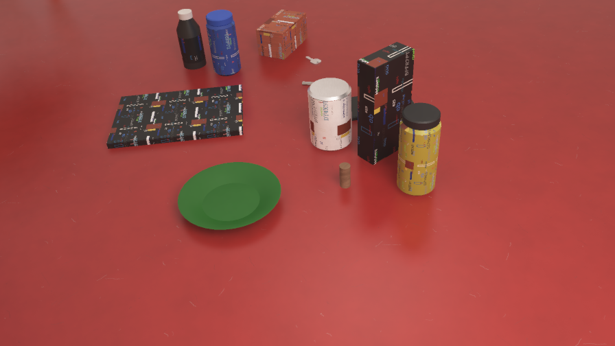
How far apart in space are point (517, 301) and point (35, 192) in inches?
30.50

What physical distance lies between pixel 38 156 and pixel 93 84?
0.265m

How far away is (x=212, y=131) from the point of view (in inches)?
41.18

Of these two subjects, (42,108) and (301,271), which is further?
(42,108)

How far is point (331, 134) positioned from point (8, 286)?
542 mm

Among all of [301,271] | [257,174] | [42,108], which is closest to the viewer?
[301,271]

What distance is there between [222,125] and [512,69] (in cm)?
61.6

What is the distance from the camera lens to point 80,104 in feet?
3.853

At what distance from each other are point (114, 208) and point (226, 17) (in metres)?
0.474

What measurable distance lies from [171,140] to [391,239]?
46.4cm

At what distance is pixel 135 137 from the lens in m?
1.045

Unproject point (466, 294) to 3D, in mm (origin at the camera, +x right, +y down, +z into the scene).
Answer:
(207, 157, 733)

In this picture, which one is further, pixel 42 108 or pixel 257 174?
pixel 42 108

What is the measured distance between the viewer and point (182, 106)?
3.680 feet

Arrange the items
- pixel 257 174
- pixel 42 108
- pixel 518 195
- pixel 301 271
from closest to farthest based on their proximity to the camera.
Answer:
pixel 301 271
pixel 518 195
pixel 257 174
pixel 42 108

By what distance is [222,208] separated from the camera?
887 mm

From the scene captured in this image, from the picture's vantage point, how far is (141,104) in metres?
1.137

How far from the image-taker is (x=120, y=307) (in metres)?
0.748

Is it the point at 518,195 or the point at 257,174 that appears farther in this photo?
the point at 257,174

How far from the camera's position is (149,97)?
1157mm

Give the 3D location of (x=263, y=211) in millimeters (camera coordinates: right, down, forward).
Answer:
(-67, 59, 858)

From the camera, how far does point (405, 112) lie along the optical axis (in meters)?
0.821

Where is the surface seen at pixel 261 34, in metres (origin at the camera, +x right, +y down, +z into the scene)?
(-0.104, -0.311, 1.266)
